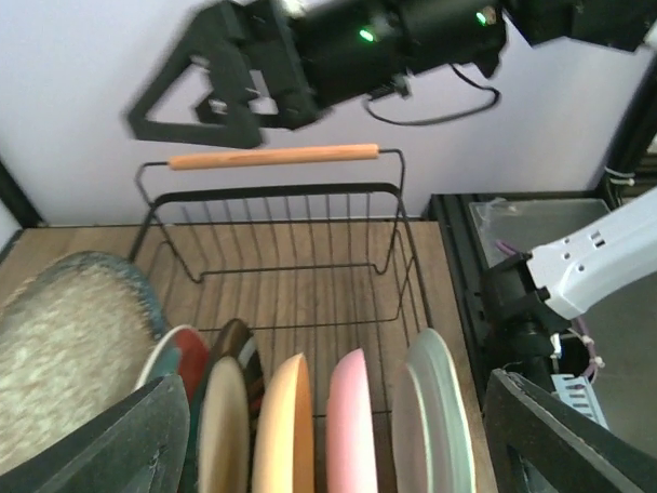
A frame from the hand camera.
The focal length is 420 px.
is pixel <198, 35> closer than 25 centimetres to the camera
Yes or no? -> yes
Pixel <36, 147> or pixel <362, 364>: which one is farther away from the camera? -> pixel <36, 147>
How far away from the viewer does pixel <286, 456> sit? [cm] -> 25.0 centimetres
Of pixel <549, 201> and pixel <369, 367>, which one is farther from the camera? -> pixel <549, 201>
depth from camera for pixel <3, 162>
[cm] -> 70.4 centimetres
